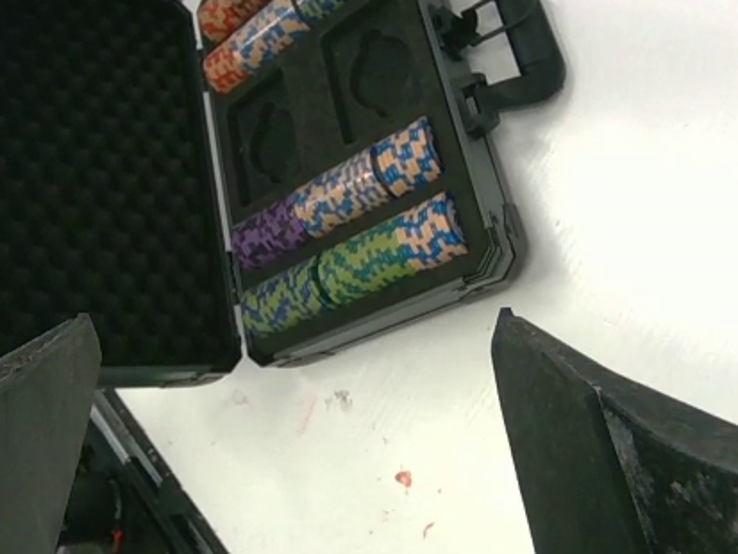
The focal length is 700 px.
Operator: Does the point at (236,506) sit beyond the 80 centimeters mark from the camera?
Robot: Nope.
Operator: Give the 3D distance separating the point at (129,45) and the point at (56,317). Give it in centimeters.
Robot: 25.0 centimeters.
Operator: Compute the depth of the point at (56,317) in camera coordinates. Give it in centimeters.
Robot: 44.0 centimeters.
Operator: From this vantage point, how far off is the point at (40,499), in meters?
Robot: 0.117 meters.
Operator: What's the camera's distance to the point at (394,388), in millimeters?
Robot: 490 millimeters.
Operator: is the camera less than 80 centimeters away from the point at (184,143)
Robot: Yep.
